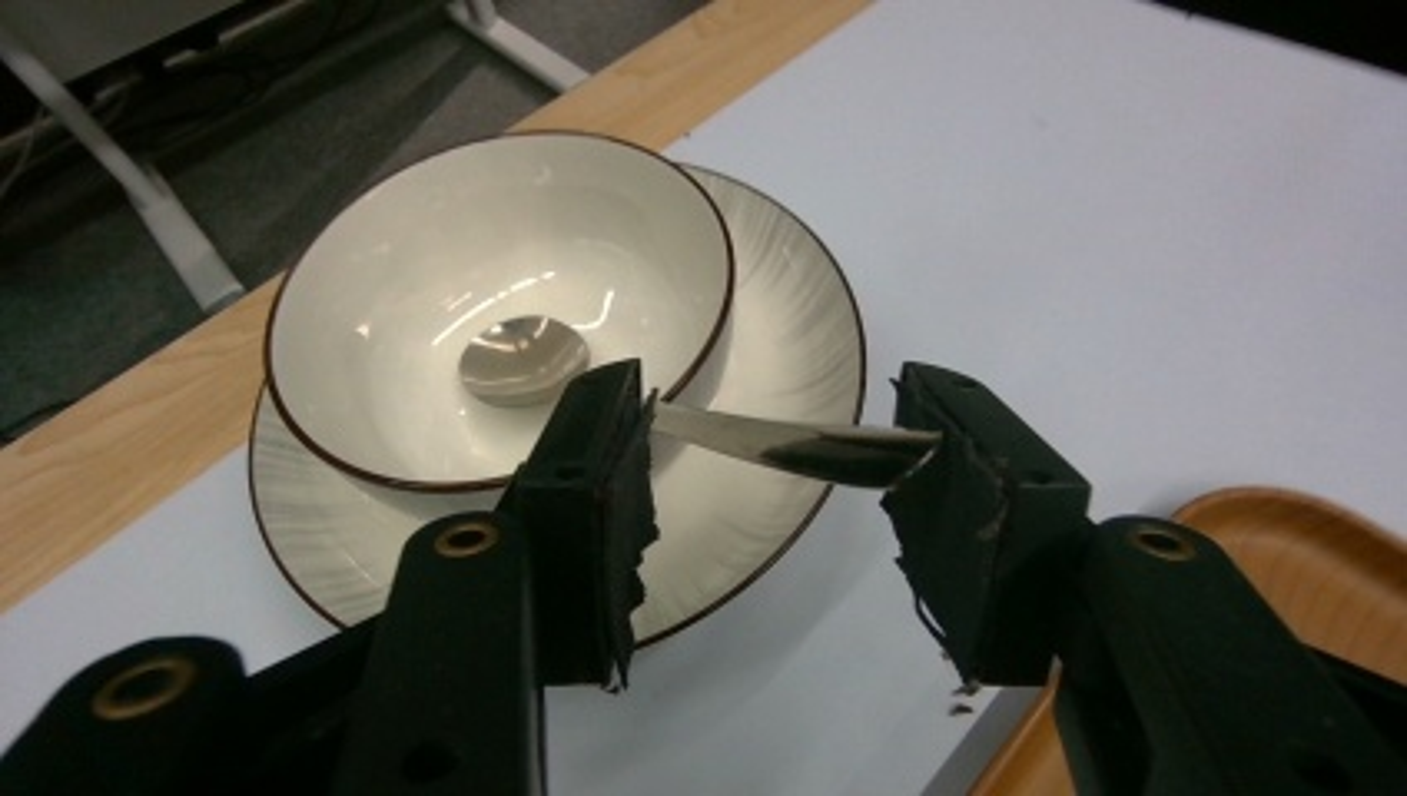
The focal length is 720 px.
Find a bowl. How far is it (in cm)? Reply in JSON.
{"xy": [555, 223], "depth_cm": 21.4}
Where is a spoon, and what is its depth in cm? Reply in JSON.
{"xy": [519, 363], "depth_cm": 21.4}
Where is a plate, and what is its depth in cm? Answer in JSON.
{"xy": [784, 369], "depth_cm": 21.7}
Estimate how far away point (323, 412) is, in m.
0.172
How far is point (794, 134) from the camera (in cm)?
30.9
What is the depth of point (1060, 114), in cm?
29.8
